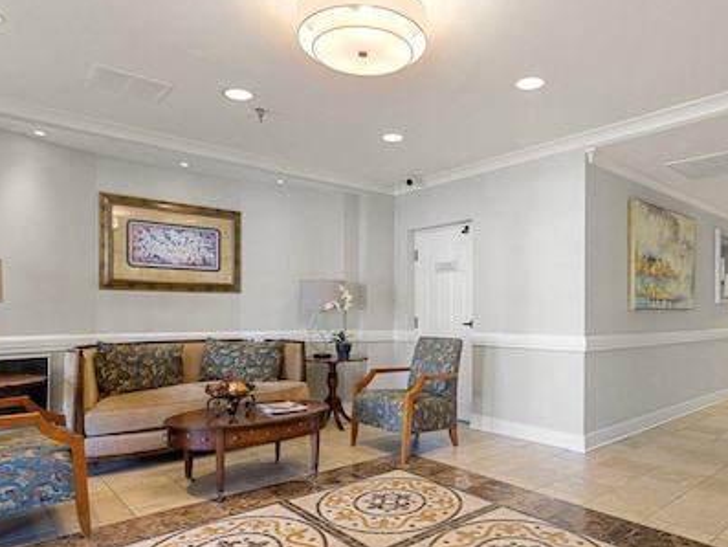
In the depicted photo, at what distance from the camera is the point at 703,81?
115 inches

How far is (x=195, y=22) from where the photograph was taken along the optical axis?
2.80 m

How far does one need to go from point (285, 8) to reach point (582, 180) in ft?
8.76

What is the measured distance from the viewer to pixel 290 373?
508cm

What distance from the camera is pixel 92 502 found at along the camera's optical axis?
11.2 feet

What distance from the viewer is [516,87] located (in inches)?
127

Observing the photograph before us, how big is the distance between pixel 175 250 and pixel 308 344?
163 centimetres

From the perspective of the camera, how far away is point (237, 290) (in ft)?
18.4

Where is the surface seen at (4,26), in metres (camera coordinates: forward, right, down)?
(3.02, -1.75, -1.22)

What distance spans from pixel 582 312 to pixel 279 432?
253 centimetres

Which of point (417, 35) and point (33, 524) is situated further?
point (33, 524)

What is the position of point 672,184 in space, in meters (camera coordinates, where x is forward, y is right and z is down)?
(4.83, 3.13, -0.91)

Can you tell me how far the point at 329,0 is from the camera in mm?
2239

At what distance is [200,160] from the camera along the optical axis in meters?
4.98

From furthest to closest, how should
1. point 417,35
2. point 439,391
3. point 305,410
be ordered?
1. point 439,391
2. point 305,410
3. point 417,35

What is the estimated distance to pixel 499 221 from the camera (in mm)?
4798

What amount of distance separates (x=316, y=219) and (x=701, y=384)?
4.89m

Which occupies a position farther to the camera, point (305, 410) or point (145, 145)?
point (145, 145)

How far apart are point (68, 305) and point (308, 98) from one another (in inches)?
110

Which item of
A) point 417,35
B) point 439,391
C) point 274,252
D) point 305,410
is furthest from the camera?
point 274,252

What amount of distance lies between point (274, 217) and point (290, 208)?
21 centimetres

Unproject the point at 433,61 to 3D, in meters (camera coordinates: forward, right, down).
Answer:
(2.97, 0.42, -1.19)
